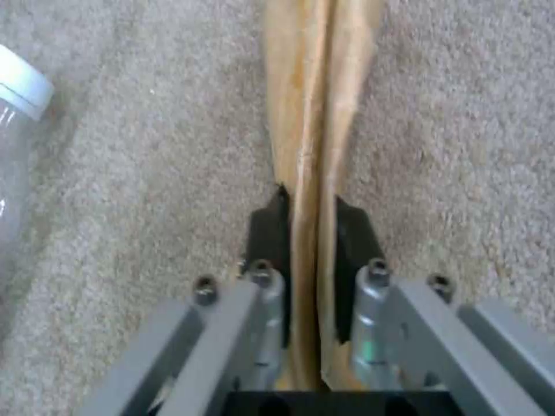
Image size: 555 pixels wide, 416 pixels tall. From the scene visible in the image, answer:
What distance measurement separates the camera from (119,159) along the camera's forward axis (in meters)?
0.160

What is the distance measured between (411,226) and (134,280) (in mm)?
147

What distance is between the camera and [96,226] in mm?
154

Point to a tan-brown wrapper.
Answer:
[315,115]

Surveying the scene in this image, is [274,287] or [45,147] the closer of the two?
[274,287]

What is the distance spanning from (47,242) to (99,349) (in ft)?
0.181

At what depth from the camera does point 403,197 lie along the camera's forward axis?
0.147 m

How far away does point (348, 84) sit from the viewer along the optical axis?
135mm

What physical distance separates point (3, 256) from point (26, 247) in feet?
0.044

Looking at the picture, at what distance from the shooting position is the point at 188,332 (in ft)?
0.234

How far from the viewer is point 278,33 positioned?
14.6 cm

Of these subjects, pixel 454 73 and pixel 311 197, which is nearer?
pixel 311 197

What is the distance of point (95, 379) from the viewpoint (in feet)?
0.465

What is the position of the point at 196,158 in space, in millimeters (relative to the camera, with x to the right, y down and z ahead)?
(-45, -21, 156)

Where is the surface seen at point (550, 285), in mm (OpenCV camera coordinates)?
(133, 28, 136)

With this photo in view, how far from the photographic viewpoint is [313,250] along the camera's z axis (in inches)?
4.57

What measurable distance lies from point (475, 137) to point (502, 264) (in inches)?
2.01

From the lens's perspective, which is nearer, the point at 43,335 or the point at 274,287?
the point at 274,287
